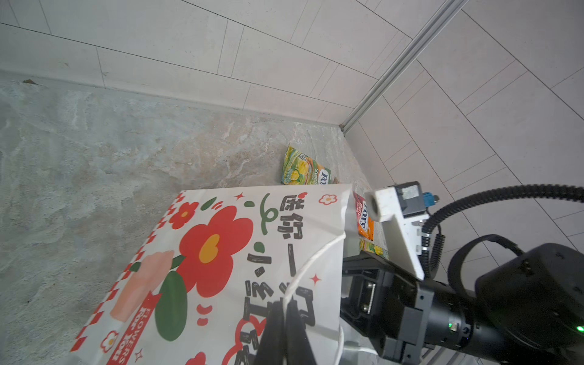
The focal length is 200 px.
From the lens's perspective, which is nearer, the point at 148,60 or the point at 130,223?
the point at 130,223

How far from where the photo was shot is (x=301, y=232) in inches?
6.14

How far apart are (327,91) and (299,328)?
749mm

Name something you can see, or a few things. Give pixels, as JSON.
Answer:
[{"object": "cord handle", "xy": [315, 255]}]

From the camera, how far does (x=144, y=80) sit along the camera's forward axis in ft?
1.574

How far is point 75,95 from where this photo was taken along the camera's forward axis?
1.334ft

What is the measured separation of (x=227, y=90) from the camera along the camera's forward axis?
575 mm

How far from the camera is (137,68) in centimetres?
45.4

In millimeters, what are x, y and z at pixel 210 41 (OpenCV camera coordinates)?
(-163, -322, 460)

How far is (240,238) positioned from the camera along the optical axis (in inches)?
7.02

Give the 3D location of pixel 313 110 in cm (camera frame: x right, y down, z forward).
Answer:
(11.3, -29.0, 75.6)

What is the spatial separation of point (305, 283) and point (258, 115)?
594 mm

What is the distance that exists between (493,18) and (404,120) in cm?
28.0

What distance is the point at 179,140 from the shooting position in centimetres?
46.4

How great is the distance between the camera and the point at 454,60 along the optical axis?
579 millimetres

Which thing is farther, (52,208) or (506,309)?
(52,208)

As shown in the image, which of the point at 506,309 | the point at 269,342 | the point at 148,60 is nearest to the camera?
the point at 269,342

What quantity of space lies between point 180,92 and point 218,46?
152 millimetres
